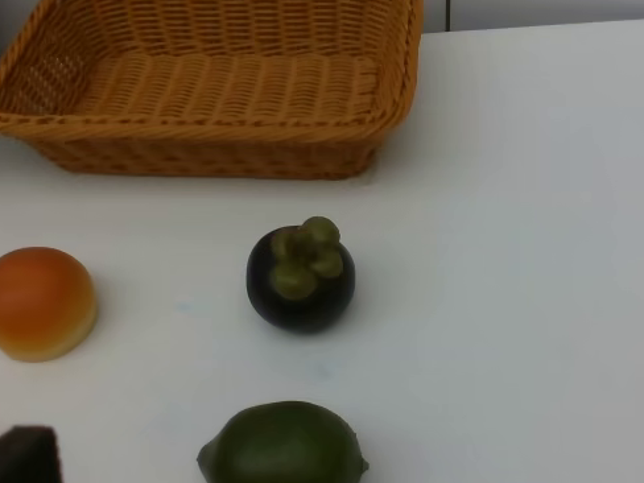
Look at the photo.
Verify: the peach-coloured fruit at (36, 301) has smaller depth from the camera than the green fruit at (283, 462). Return a boolean.
False

what is distance of the dark mangosteen at (301, 276) to the camera
(Unit: centimetres)
Around 43.5 centimetres.

What's the depth of the light tan basket at (201, 151) in this frame? (Unit: centimetres)
Around 53.8 centimetres.

What's the distance from my viewpoint to the spot at (129, 276)? (Unit: centimetres)
Around 51.7 centimetres.

The spot at (205, 392) is it farther from camera than the spot at (578, 135)? Return a boolean.
False

Is the spot at (289, 269) at less than 100 centimetres from the camera? Return a boolean.
True

